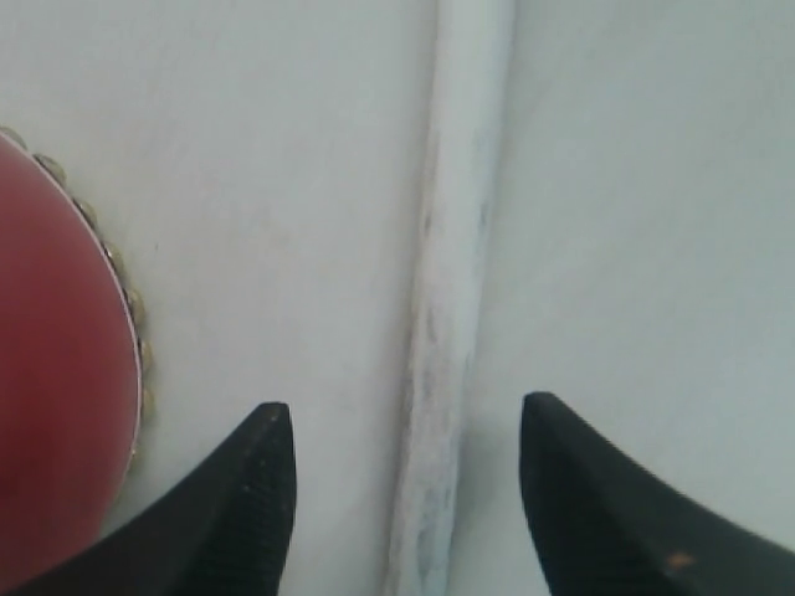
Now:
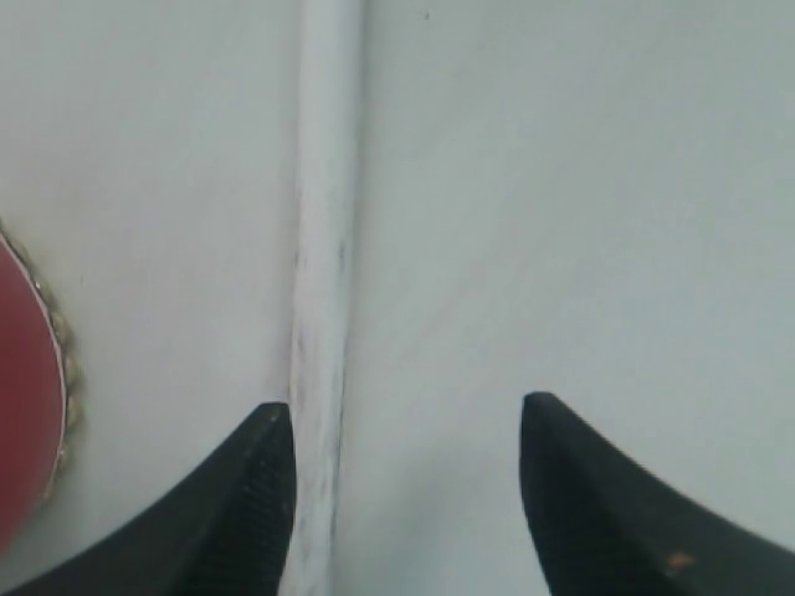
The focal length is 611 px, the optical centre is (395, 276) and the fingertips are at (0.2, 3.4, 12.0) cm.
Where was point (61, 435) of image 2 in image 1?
[136, 427]
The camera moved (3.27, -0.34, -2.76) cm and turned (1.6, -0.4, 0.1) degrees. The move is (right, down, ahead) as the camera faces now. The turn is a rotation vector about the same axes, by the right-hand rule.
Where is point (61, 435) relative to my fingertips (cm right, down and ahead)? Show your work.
Match in image 1: (136, 427)
Lens distortion: small
Without the rotation = (136, 427) rotated by (-1.6, 0.4, -0.1) degrees = (139, 445)
Disparity in x = 139 − 61 = 78 px
Pixels from centre = 139 − 395 = -256 px
Depth = (focal length × move right − pixels from centre × move ahead) ÷ disparity = (611 × 3.27 − (-256) × (-2.76)) ÷ 78 = (1997.97 − 706.56) ÷ 78 = 1291.41 ÷ 78 = 16.6 cm
Right of the camera ≈ -9.0 cm
Down from the camera ≈ 4.2 cm
From the fingertips = (right, down, depth) − fingertips = (-9.0, 4.2, 16.6) − (0.2, 3.4, 12.0) = (-9.2, 0.8, 4.6) cm
Between the fingers? no
